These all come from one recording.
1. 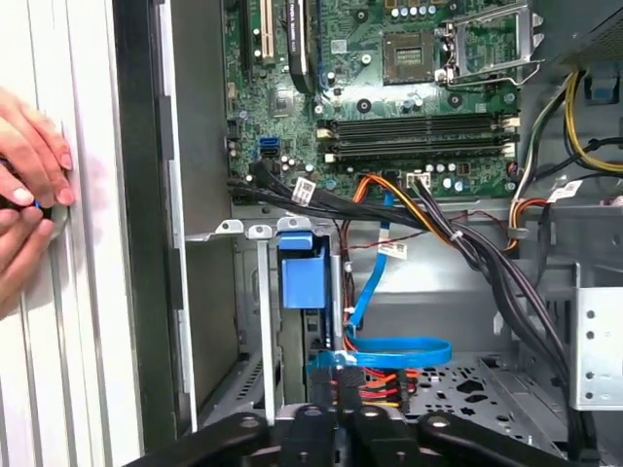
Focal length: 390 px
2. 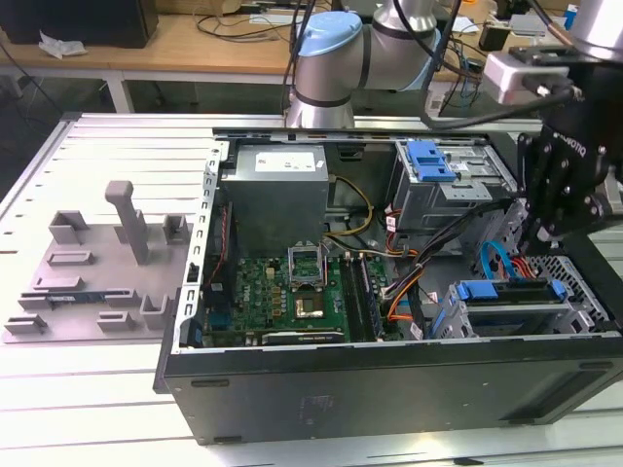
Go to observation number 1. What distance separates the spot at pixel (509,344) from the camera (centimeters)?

34.7 centimeters

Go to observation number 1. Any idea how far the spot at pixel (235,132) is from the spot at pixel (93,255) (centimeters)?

19.6 centimeters

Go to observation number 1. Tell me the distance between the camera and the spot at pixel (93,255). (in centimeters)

38.7 centimeters

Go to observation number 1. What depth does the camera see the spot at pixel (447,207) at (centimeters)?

33.0 centimeters

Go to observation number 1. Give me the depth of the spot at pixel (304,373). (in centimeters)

21.0 centimeters

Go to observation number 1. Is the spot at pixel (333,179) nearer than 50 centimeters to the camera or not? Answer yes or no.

yes

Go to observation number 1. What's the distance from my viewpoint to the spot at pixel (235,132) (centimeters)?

33.7 centimeters

